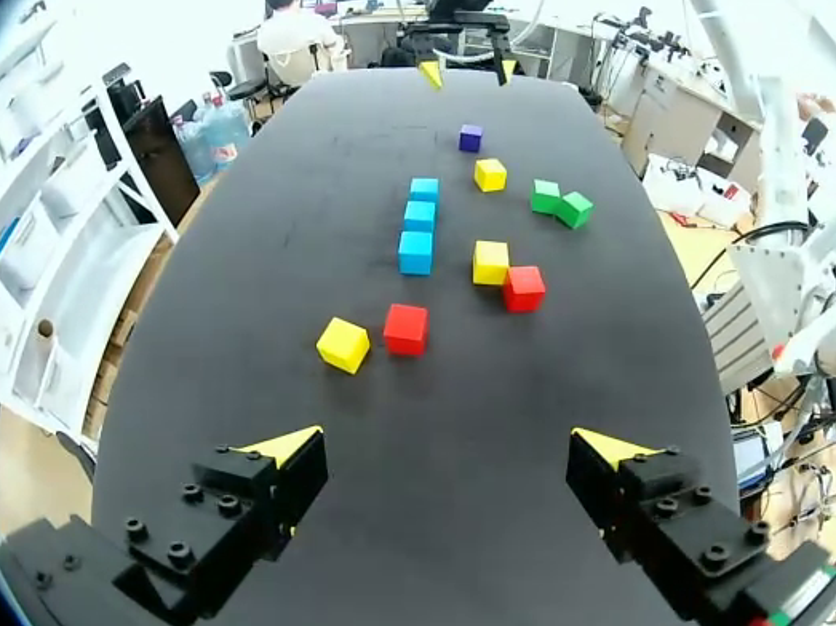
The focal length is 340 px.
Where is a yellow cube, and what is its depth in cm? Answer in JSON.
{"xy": [342, 344], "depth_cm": 25.5}
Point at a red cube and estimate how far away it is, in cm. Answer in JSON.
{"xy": [406, 320], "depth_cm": 27.0}
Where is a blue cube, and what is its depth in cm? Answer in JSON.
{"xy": [418, 243], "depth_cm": 31.6}
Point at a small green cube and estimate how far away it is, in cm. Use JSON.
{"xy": [574, 211], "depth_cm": 36.6}
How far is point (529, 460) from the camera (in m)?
0.241
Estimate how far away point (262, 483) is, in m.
0.065
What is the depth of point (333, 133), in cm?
48.9
